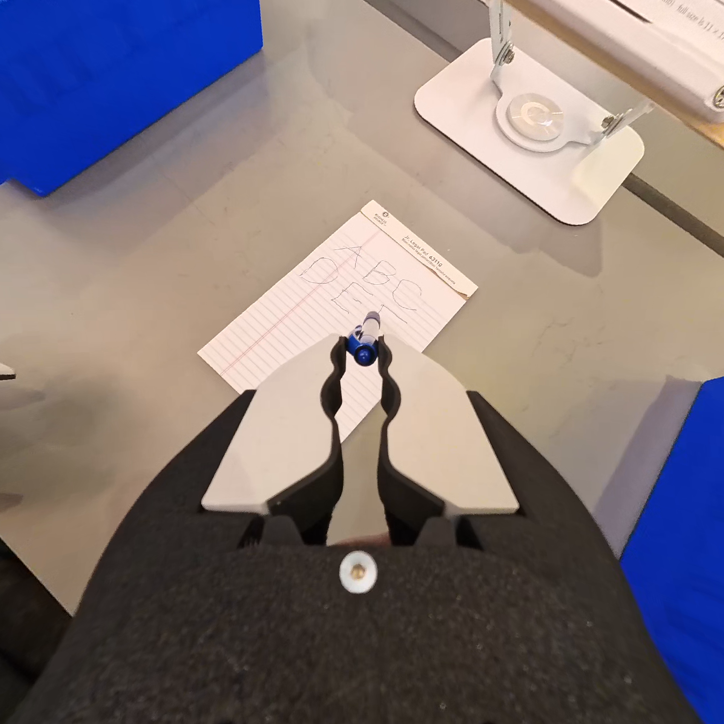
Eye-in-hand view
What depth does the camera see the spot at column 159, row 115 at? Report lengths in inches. Roughly 11.1 in from the viewpoint.
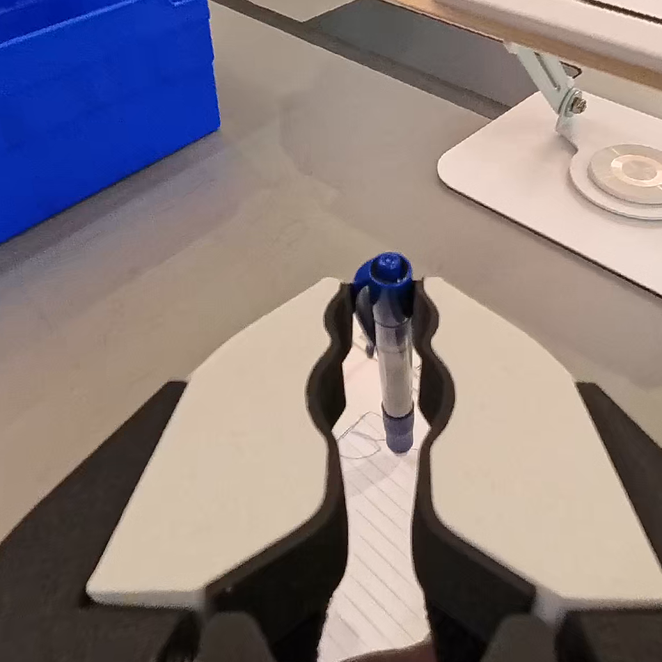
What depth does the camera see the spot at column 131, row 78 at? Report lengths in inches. Roughly 14.0 in from the viewpoint.
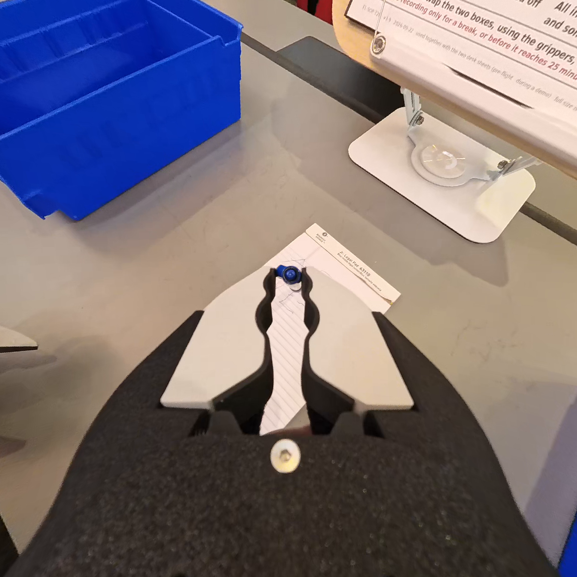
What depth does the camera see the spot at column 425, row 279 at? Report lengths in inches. Roughly 10.7 in from the viewpoint.
